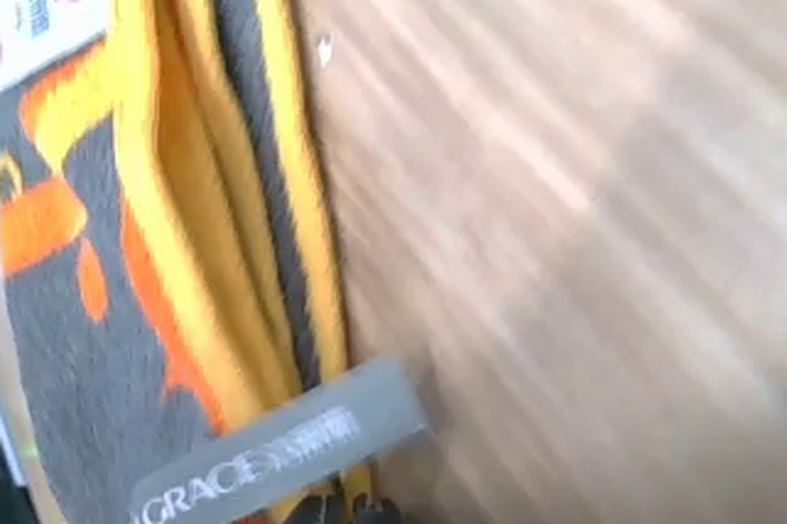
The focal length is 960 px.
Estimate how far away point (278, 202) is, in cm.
16.0
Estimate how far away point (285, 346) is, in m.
0.16
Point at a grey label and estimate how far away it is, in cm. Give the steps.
Position in the image: (275, 454)
Opposite edges: (252, 424), (288, 496)
Apparent size = √((288 − 252)² + (496 − 424)²) = 80 px
True size ≈ 1.2 cm
Depth = focal length × true size / apparent size = 960 × 1.2 / 80 = 14.4 cm
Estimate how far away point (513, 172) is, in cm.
11.5
